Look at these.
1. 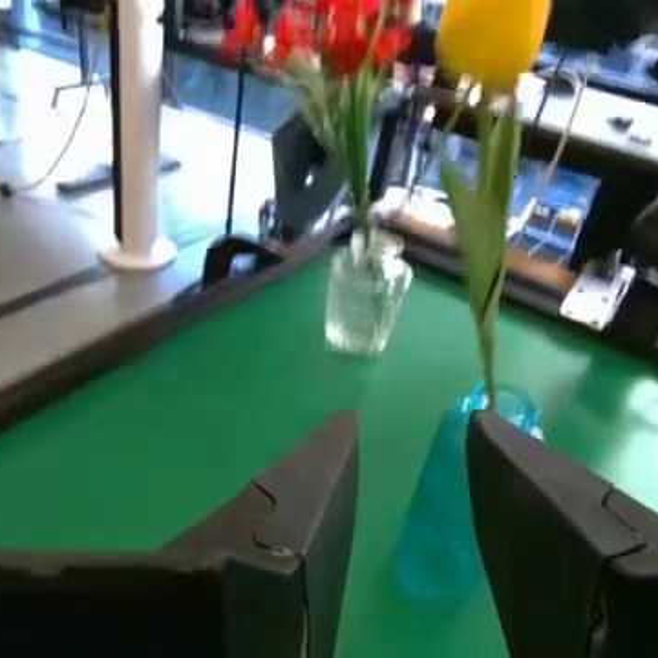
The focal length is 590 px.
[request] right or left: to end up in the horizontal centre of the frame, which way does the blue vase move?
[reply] Left
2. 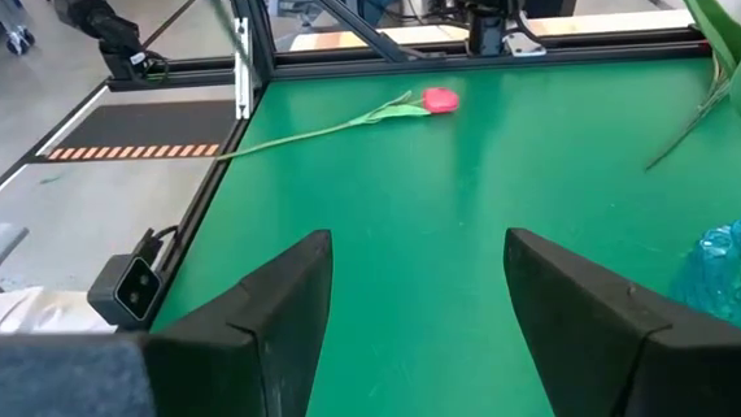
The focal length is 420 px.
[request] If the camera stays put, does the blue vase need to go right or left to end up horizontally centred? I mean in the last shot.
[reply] Left
